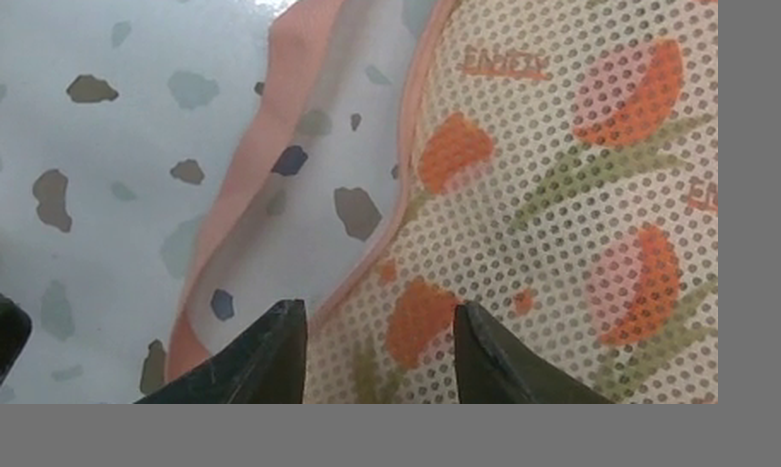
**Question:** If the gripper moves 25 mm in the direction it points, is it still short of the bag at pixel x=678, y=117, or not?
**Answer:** yes

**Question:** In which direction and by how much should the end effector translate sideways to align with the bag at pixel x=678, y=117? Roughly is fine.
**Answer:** 71 mm to the right

